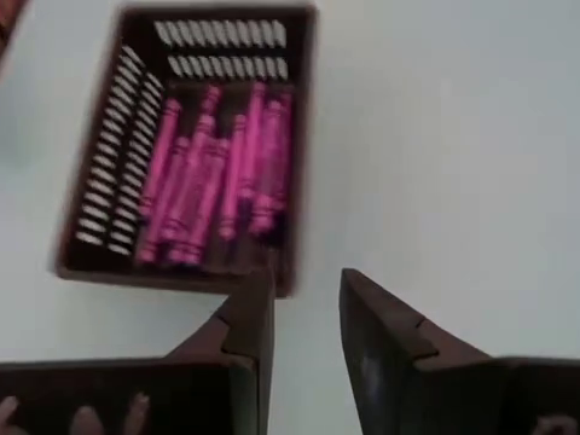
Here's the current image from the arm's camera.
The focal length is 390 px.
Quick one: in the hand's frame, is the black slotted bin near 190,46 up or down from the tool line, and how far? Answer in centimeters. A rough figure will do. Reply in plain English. The up/down move of the end effector in its own frame that lines it up with the black slotted bin near 190,46 is 7 cm up.
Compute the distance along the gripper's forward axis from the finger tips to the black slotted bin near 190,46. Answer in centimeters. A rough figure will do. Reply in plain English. The approach-axis offset between the TCP and the black slotted bin near 190,46 is 16 cm.
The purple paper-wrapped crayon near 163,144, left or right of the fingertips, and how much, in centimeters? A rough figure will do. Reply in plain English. The sideways correction needed to align the end effector with the purple paper-wrapped crayon near 163,144 is 8 cm left.
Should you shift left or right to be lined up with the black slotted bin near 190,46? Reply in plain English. The side of the gripper that the black slotted bin near 190,46 is on is the left.
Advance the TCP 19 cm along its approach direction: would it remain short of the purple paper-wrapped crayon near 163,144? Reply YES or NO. NO
